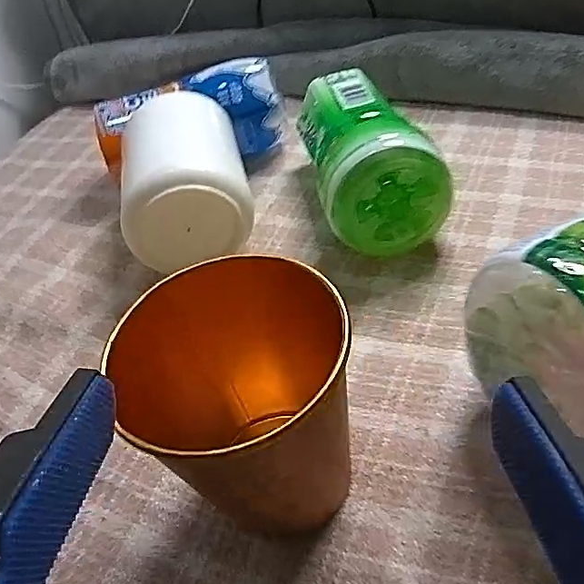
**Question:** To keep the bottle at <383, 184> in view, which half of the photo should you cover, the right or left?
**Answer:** Left

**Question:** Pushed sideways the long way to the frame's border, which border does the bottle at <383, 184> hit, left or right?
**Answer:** Left

